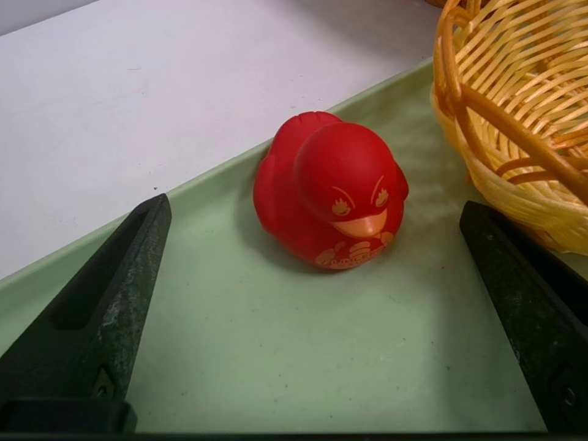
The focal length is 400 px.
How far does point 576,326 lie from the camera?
0.08 metres

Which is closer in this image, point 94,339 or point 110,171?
point 94,339

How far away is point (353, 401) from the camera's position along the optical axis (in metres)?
0.10

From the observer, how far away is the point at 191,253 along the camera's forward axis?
0.417 ft

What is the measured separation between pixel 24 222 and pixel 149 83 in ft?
0.26

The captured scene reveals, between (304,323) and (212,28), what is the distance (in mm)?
156

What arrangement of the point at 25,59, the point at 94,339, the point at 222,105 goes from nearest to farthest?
1. the point at 94,339
2. the point at 222,105
3. the point at 25,59

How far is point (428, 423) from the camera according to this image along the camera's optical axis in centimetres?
10.0

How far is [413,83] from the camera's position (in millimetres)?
154

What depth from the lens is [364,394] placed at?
104 mm

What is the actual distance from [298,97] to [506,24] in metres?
0.08

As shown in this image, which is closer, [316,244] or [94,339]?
[94,339]

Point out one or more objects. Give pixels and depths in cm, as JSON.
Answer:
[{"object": "small yellow basket", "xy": [558, 123], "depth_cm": 13.7}, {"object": "red duck", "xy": [331, 191], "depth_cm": 10.4}, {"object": "green tray", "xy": [271, 348], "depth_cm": 11.1}]

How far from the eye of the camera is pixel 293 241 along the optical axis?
121mm

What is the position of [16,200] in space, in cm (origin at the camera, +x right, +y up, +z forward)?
(-10.3, 0.7, 14.2)

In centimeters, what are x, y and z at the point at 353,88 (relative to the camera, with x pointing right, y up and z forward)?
(2.5, 5.6, 16.8)

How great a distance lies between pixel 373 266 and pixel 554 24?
4.46 inches

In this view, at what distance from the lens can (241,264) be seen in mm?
127
